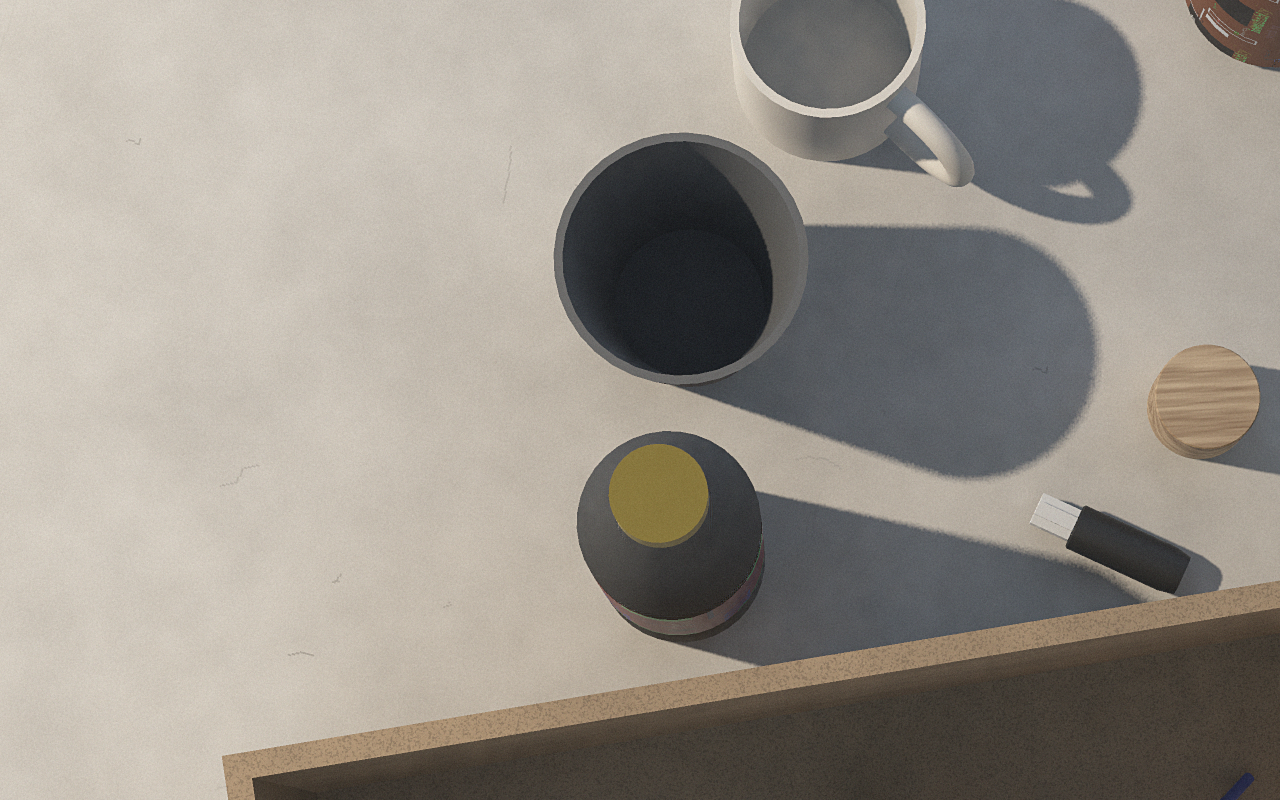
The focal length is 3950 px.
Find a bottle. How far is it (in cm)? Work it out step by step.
Position in the image: (673, 535)
Opposite edges: (581, 551), (761, 523)
Apparent size = √((761 − 581)² + (551 − 523)²) = 182 px
True size ≈ 5.9 cm
Depth = focal length × true size ÷ apparent size = 3950 × 5.9 ÷ 182 = 128.0 cm
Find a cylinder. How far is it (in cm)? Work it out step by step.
Position in the image: (1203, 401)
Opposite edges: (1163, 444), (1242, 358)
Apparent size = √((1242 − 1163)² + (444 − 358)²) = 117 px
True size ≈ 4.2 cm
Depth = focal length × true size ÷ apparent size = 3950 × 4.2 ÷ 117 = 141.8 cm
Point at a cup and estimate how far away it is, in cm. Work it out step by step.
Position in the image: (681, 258)
Opposite edges: (568, 202), (793, 314)
Apparent size = √((793 − 568)² + (314 − 202)²) = 251 px
True size ≈ 8.5 cm
Depth = focal length × true size ÷ apparent size = 3950 × 8.5 ÷ 251 = 133.8 cm
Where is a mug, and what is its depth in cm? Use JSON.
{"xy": [840, 74], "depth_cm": 143.5}
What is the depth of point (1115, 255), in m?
1.426
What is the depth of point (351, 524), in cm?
142.6
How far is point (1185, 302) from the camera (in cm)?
142.3
